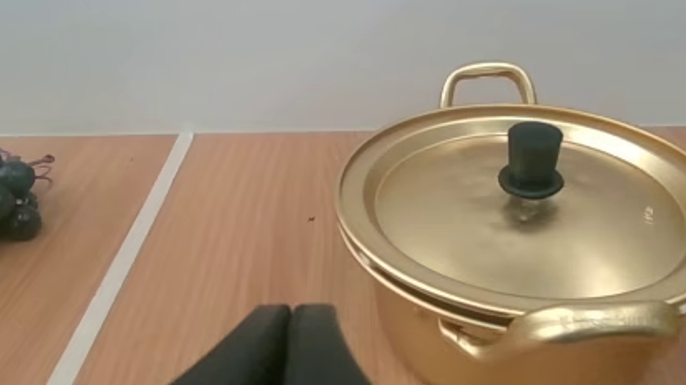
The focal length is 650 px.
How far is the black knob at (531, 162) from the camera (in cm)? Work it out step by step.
Real span ≈ 3.3 cm
Opposite edges: (531, 121), (531, 198)
Span in pixels = 198 - 121 = 77 px
Distance from the camera = focal length * real span / span in pixels = 650 * 3.3 / 77 = 27.9 cm
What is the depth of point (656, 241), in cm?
25.5
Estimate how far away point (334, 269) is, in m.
0.360
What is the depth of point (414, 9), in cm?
44.6
